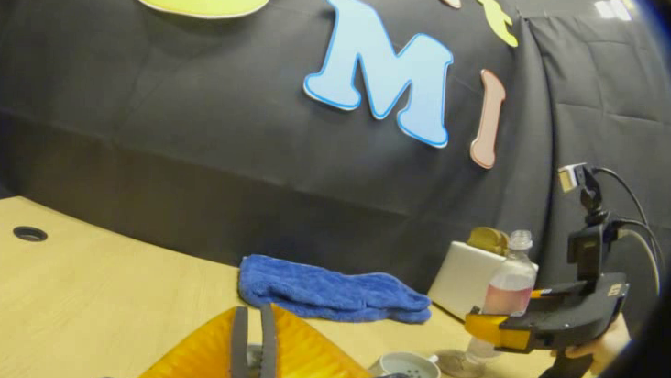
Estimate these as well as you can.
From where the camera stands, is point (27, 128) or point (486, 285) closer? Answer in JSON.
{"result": "point (27, 128)"}
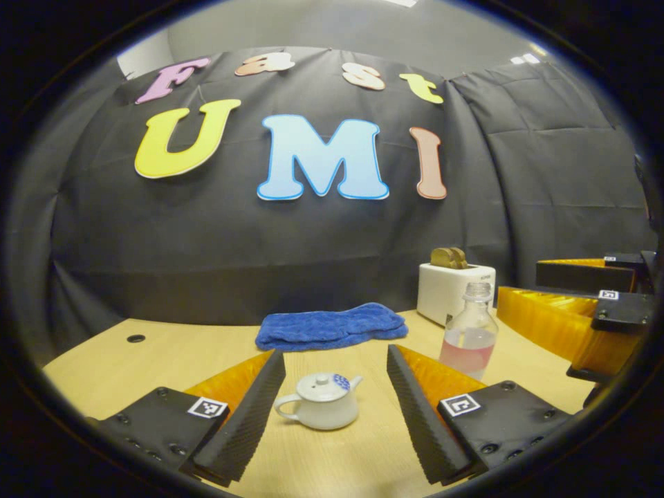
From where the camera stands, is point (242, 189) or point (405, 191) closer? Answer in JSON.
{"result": "point (242, 189)"}
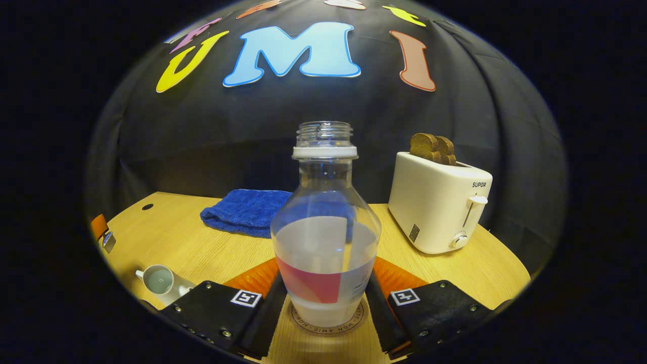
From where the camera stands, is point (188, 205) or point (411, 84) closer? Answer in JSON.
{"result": "point (411, 84)"}
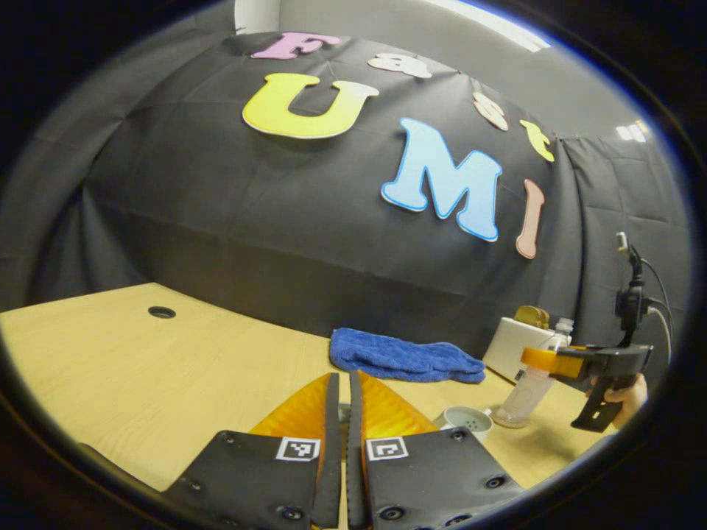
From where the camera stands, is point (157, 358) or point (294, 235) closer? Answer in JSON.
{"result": "point (157, 358)"}
